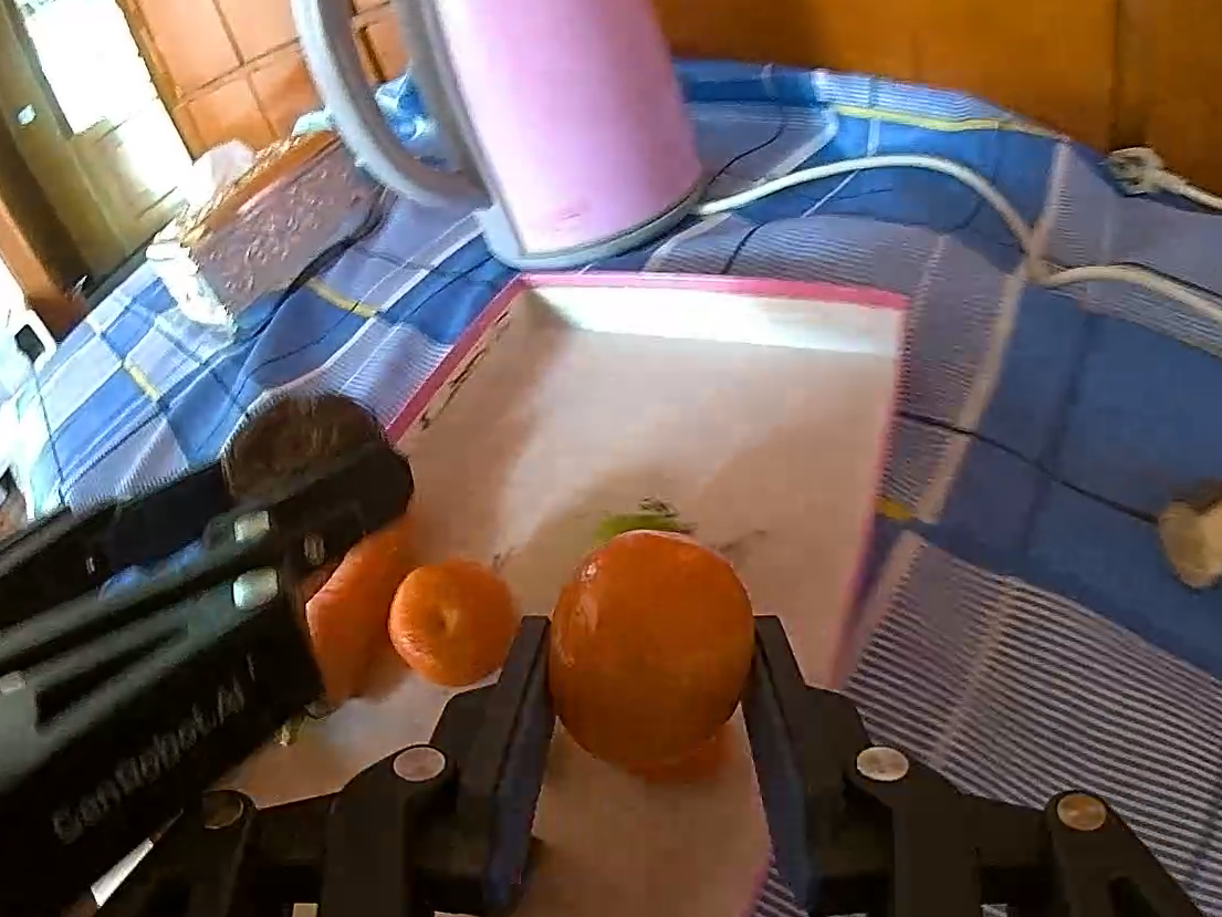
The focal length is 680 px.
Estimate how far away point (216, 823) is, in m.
0.061
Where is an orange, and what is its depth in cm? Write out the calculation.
Position in the image: (653, 626)
Edges: (554, 609), (742, 688)
Size in the image = sqrt((742 - 554)^2 + (688 - 609)^2) = 204 px
Physical size ≈ 3.3 cm
Distance = focal length * physical size / size in the image = 680 * 3.3 / 204 = 11.0 cm
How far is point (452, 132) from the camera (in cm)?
32.1
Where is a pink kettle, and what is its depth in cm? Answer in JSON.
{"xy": [542, 72], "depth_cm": 29.8}
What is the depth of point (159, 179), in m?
2.894
